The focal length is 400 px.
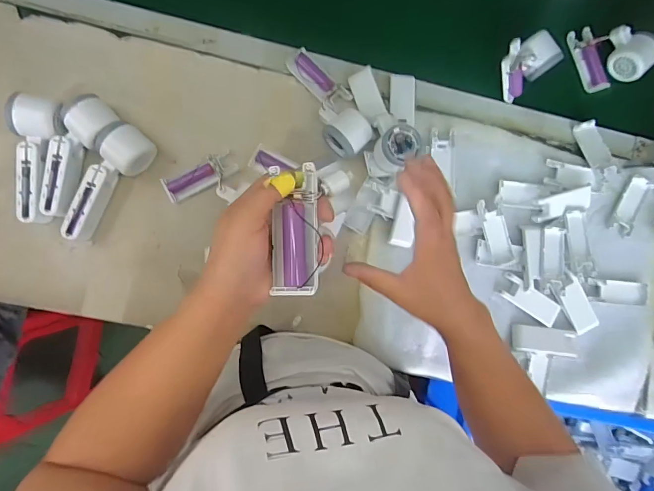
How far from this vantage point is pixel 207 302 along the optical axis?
0.982 ft

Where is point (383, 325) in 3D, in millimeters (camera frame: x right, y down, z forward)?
(84, 118, 590)

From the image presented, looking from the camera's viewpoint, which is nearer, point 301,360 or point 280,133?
point 301,360

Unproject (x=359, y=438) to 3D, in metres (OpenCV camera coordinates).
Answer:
(0.021, 0.121, 0.252)

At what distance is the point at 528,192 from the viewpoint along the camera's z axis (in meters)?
0.605

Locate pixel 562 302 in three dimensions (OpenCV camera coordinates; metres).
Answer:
(0.366, 0.089, 0.606)

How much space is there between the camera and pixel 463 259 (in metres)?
0.614

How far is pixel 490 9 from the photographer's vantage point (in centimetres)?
80.4

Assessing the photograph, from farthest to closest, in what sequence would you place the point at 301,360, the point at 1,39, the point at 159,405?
the point at 1,39
the point at 301,360
the point at 159,405

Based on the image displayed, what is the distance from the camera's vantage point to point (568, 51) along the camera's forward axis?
64.1cm

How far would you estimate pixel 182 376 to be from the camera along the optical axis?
0.311 metres

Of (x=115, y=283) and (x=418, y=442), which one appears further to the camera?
(x=115, y=283)

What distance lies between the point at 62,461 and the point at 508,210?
604 mm

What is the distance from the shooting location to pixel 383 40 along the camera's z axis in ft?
3.334

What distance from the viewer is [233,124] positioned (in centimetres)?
58.4

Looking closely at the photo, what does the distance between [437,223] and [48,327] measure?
34.10 inches

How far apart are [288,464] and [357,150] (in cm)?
42.8

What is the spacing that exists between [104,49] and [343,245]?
1.448 feet

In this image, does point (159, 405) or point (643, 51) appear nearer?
point (159, 405)

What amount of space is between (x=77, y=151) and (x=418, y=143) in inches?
18.42

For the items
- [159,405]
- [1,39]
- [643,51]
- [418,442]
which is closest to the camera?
[418,442]

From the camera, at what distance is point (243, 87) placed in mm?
585

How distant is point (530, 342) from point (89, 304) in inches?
25.85
